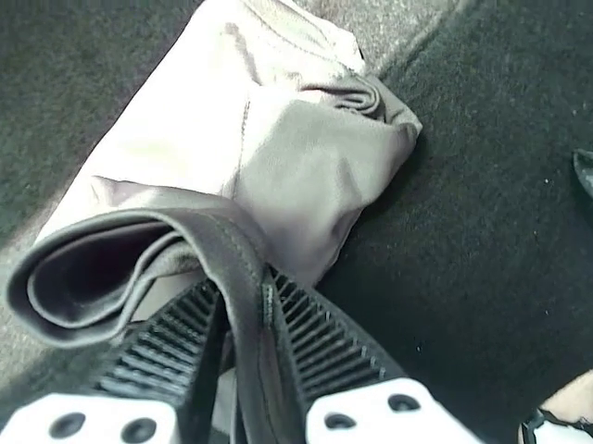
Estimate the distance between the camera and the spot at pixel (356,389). 79 millimeters
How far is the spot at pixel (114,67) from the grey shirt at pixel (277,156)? 91 millimeters
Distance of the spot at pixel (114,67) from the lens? 202 millimeters
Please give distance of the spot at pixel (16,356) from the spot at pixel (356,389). 217 millimeters
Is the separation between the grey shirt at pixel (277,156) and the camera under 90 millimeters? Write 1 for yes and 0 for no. 0
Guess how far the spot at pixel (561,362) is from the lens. 216 millimeters
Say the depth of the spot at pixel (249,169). 188 millimeters
